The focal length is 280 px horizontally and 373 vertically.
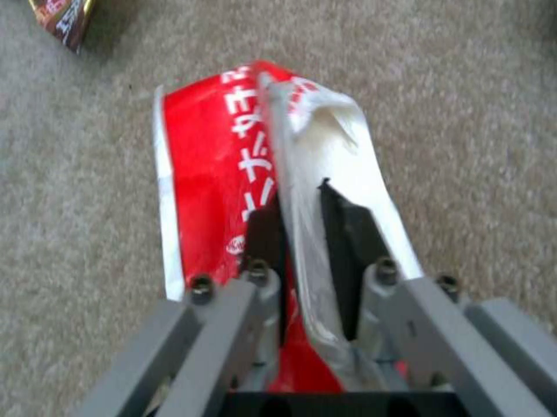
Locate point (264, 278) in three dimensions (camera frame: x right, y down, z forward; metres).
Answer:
(-0.005, 0.016, 0.085)

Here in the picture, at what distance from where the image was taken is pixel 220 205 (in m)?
0.127

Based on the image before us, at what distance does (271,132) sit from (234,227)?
0.117 ft

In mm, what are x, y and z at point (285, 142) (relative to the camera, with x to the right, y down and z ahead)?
(2, -21, 119)

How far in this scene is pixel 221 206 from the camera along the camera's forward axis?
127mm

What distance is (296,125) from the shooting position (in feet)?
0.414

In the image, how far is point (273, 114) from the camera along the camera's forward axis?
126 millimetres

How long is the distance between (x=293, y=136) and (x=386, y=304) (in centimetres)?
6.7

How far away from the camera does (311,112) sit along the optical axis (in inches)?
5.11

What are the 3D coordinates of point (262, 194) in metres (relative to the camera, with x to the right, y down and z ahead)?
(-0.008, -0.005, 0.126)

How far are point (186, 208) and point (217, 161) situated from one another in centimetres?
2.1

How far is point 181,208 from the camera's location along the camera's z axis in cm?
12.9

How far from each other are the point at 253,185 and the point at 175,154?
0.139ft

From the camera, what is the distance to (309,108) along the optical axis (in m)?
0.130

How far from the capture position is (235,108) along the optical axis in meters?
0.137

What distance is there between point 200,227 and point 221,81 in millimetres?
58

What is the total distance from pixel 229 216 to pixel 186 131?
41 millimetres

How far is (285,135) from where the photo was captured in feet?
0.395
